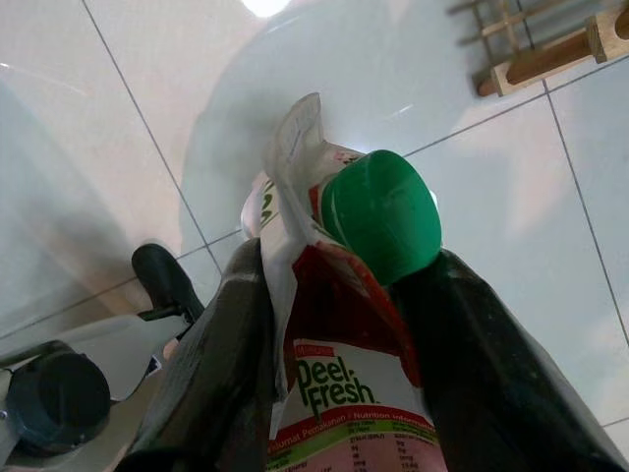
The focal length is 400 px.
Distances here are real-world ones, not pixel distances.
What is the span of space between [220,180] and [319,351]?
57.1cm

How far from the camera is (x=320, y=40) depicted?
586 mm

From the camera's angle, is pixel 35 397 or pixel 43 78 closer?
pixel 35 397

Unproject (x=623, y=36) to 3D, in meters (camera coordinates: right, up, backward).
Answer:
(0.261, 0.165, -0.331)

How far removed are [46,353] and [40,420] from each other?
0.219ft

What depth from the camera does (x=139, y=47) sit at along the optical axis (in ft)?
1.93

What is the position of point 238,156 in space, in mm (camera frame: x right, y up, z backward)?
(-117, 121, -622)

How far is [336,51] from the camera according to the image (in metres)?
0.59

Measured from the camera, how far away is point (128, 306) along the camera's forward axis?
0.68 meters

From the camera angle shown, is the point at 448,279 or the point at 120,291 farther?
the point at 120,291

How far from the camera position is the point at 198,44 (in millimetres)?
586

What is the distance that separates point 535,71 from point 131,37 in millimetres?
556

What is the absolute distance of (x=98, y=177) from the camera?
0.63 meters

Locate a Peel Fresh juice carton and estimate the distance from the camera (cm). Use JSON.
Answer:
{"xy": [344, 384], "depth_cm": 9.1}

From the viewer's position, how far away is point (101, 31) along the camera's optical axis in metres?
0.59

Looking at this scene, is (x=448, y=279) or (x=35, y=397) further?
(x=35, y=397)

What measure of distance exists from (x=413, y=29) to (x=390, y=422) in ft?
2.01

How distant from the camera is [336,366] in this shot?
90mm
